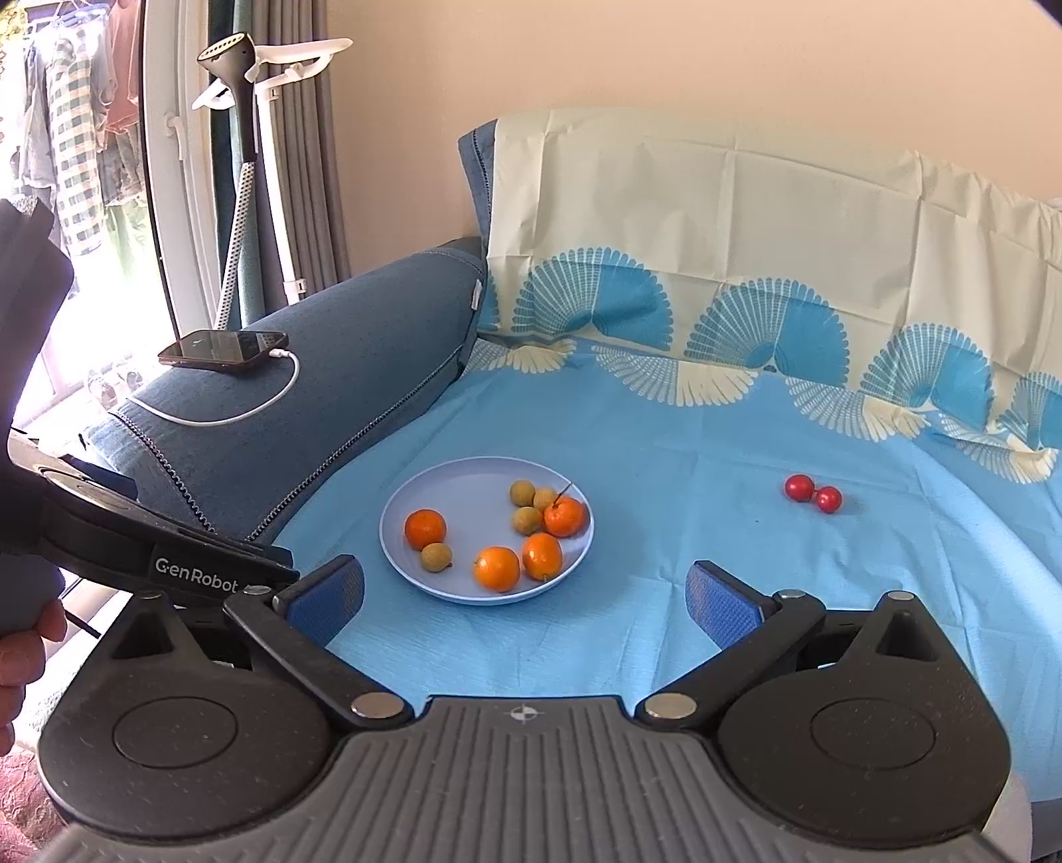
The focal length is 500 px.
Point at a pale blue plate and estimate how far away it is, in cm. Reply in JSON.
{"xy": [458, 492], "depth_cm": 51.5}
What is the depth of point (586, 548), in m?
0.42
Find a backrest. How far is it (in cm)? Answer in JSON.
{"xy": [764, 220], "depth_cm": 64.3}
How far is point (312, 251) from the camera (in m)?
1.02
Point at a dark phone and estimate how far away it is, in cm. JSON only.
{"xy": [223, 349], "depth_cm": 44.9}
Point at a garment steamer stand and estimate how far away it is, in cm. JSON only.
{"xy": [249, 107], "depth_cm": 64.3}
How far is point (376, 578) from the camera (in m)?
0.42
